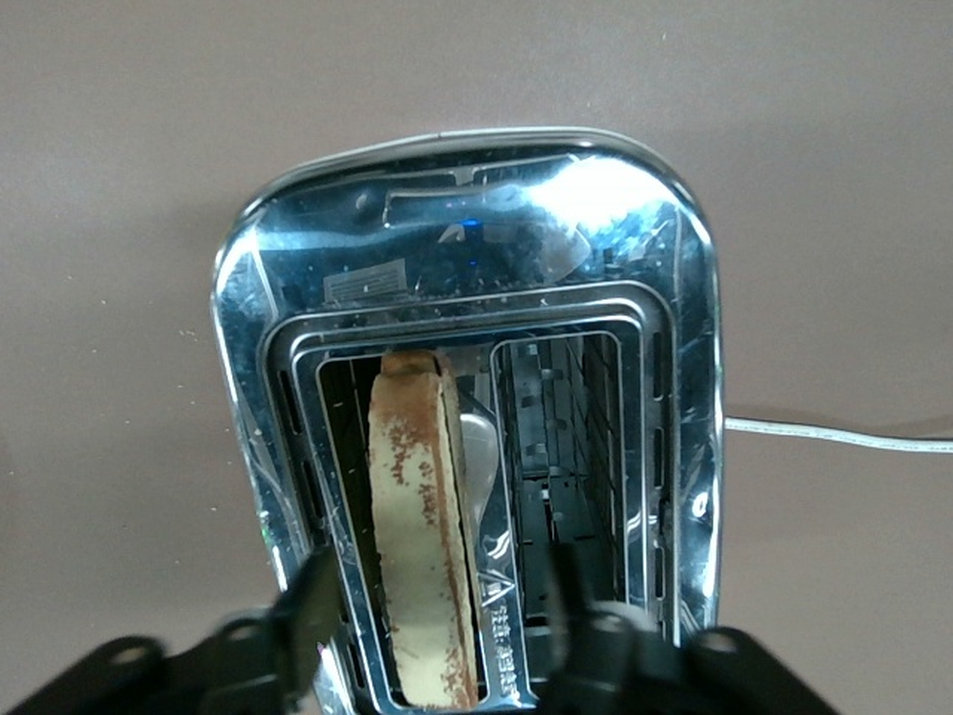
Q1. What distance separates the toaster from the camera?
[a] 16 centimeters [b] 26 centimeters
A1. [a] 16 centimeters

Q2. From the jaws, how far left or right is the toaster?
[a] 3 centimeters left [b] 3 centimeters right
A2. [b] 3 centimeters right

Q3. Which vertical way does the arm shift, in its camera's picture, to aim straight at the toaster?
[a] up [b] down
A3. [a] up

